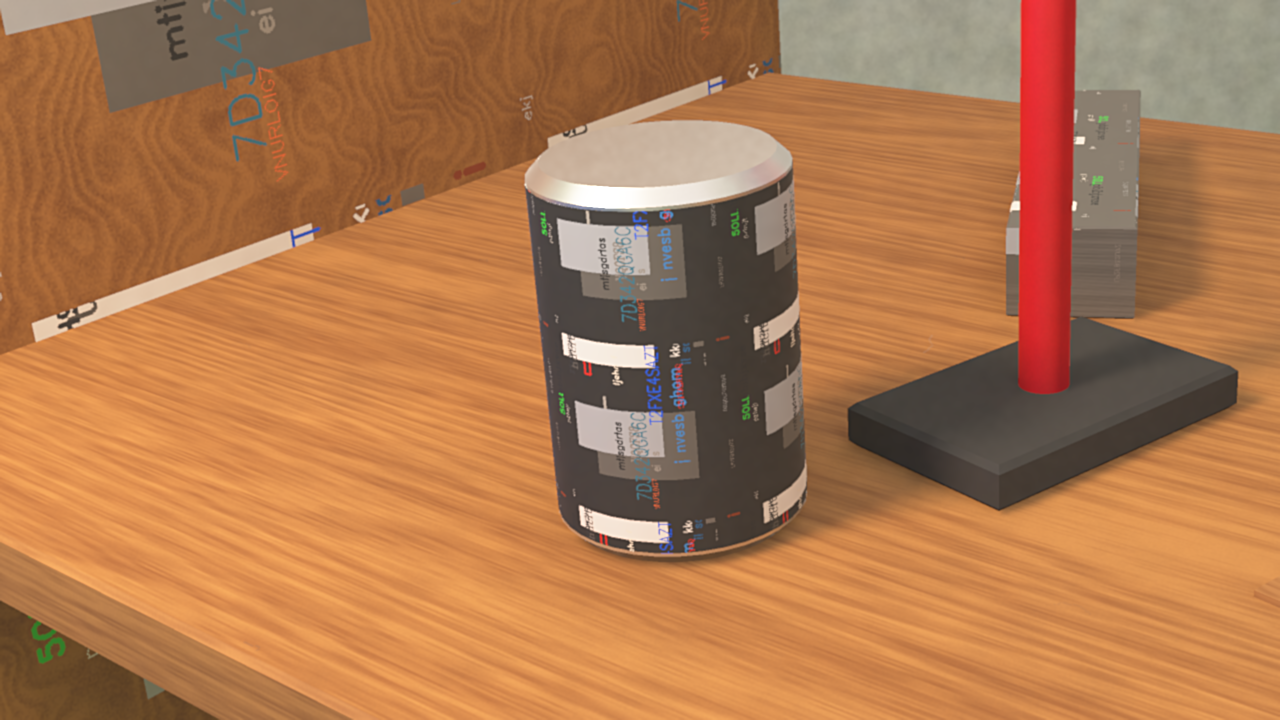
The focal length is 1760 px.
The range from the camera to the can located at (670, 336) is 46.6 cm.
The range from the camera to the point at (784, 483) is 49.9 cm.
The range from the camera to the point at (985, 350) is 62.1 cm.
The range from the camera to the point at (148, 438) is 60.5 cm.
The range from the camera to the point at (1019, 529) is 49.9 cm.
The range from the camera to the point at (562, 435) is 49.8 cm.
